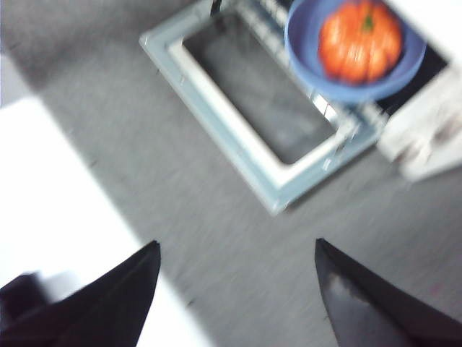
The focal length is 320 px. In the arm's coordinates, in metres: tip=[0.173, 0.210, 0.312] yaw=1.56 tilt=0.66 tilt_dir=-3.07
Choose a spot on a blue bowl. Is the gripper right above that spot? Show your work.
Blue bowl: pixel (308, 14)
Where the gripper would land: (249, 263)
Gap right in the picture ≈ 0.063 m
Gap up in the picture ≈ 0.256 m
Picture right, in the arm's axes = (cos(yaw), sin(yaw)) = (cos(1.56), sin(1.56)) = (0.011, 1.000)
Picture up, in the arm's axes = (-sin(yaw), cos(yaw)) = (-1.000, 0.011)
Move = gap right × picture right + gap up × picture up = 0.063 × (0.011, 1.000) + 0.256 × (-1.000, 0.011) = (-0.255, 0.066) m
Target = tip + move = (0.173, 0.210) + (-0.255, 0.066) = (-0.082, 0.276) m
Distance to move = √((-0.255)² + 0.066²) = 0.263 m
Lined up (within 0.02 m)? 0.263 ≥ 0.02, so no
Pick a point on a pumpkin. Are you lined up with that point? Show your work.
Pumpkin: pixel (359, 48)
Where the gripper would land: (249, 263)
Gap right in the picture ≈ 0.108 m
Gap up in the picture ≈ 0.200 m
Picture right, in the arm's axes = (cos(yaw), sin(yaw)) = (cos(1.56), sin(1.56)) = (0.011, 1.000)
Picture up, in the arm's axes = (-sin(yaw), cos(yaw)) = (-1.000, 0.011)
Move = gap right × picture right + gap up × picture up = 0.108 × (0.011, 1.000) + 0.200 × (-1.000, 0.011) = (-0.199, 0.110) m
Target = tip + move = (0.173, 0.210) + (-0.199, 0.110) = (-0.026, 0.320) m
Distance to move = √((-0.199)² + 0.110²) = 0.227 m
Lined up (within 0.02 m)? 0.227 ≥ 0.02, so no
